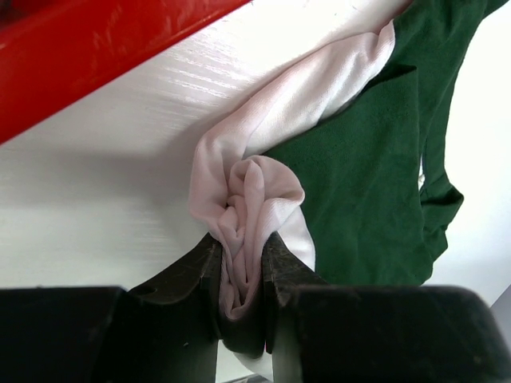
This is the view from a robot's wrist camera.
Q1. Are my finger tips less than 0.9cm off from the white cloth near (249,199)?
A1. No

